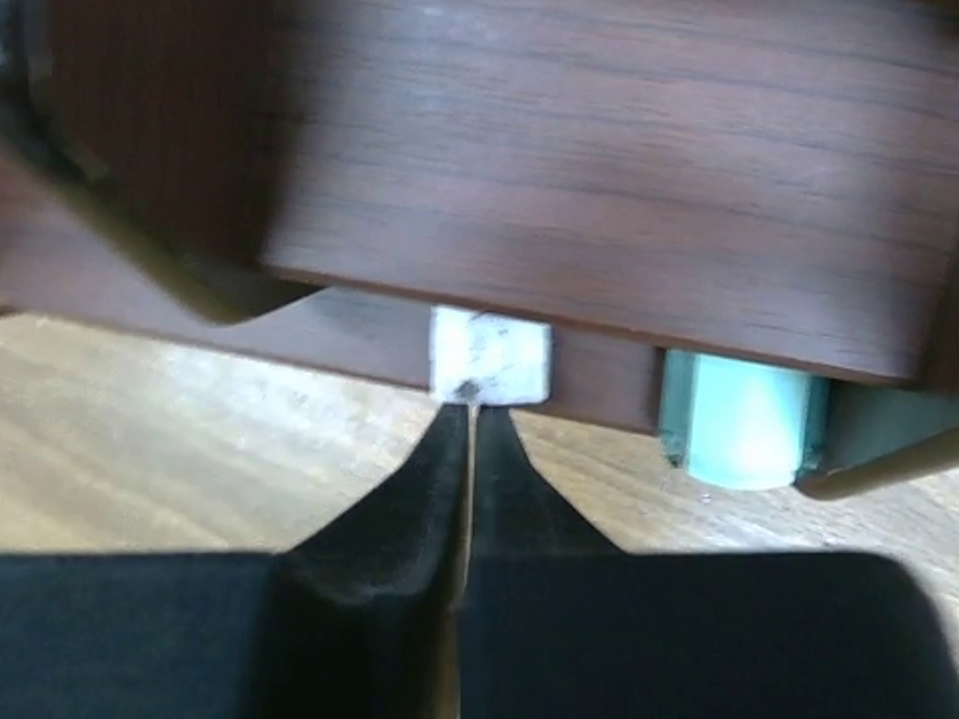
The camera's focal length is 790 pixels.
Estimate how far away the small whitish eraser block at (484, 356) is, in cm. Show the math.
Actual size ≈ 2.1 cm
Endpoints: (431, 356), (549, 356)
Apparent size = 549 - 431 = 118 px
Depth = focal length * actual size / apparent size = 790 * 2.1 / 118 = 14.1 cm
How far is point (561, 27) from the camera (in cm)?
9.9
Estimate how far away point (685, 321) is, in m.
0.105
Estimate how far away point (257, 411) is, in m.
0.205
